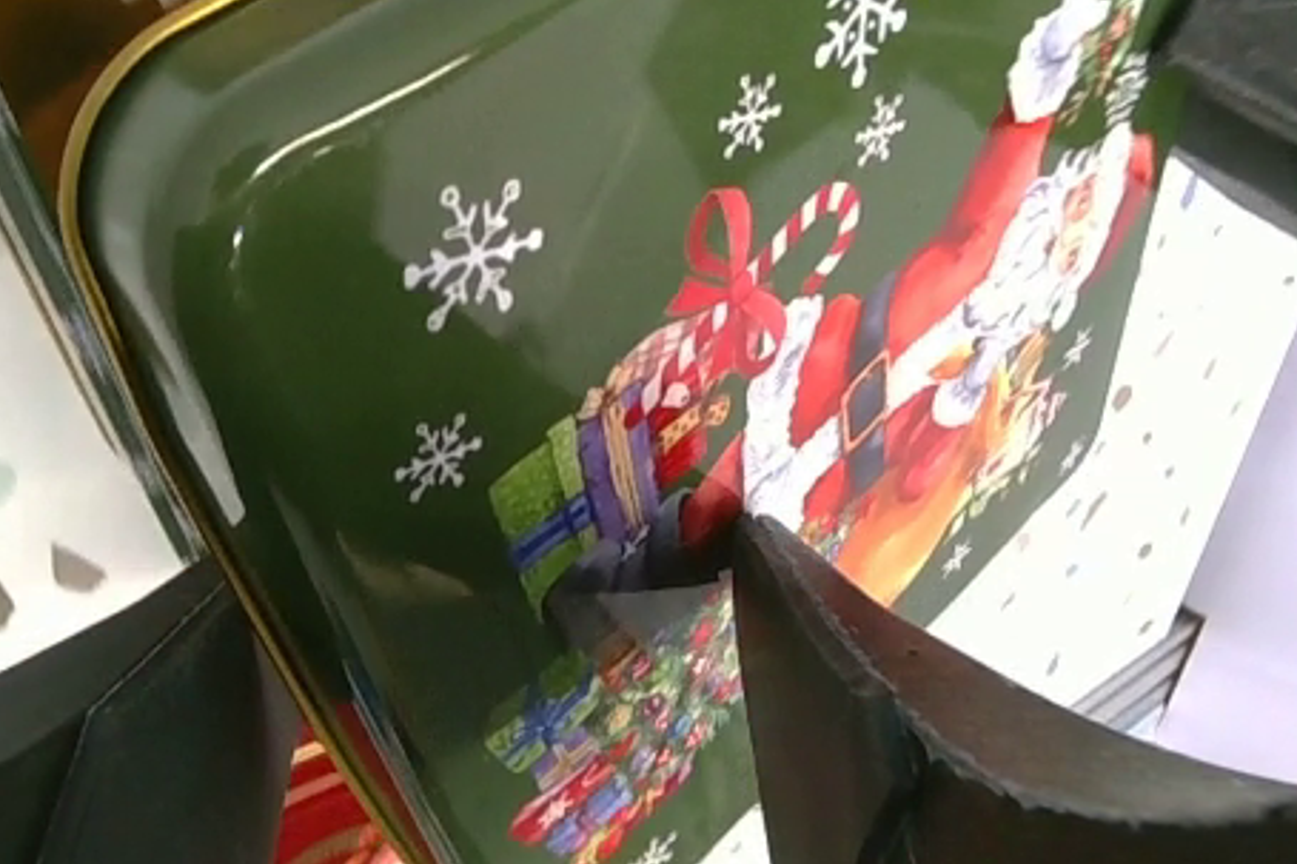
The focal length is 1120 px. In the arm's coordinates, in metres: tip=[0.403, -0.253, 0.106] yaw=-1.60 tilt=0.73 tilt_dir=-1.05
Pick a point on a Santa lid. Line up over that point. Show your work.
Santa lid: pixel (793, 198)
Spot straight below the gripper: (521, 532)
Error right in the picture ~ 0.023 m
Error up in the picture ~ 0.049 m
Picture right, in the arm's axes = (cos(yaw), sin(yaw)) = (cos(-1.60), sin(-1.60)) = (-0.029, -1.000)
Picture up, in the arm's axes = (-sin(yaw), cos(yaw)) = (1.000, -0.029)
Move = error right * picture right + error up * picture up = 0.023 * (-0.029, -1.000) + 0.049 * (1.000, -0.029) = (0.048, -0.024) m
Target = tip + move = (0.403, -0.253) + (0.048, -0.024) = (0.451, -0.277) m
Length of the move = sqrt(0.048**2 + (-0.024)**2) = 0.054 m
Lined up before moving (within 0.02 m)? 0.054 >= 0.02, so no
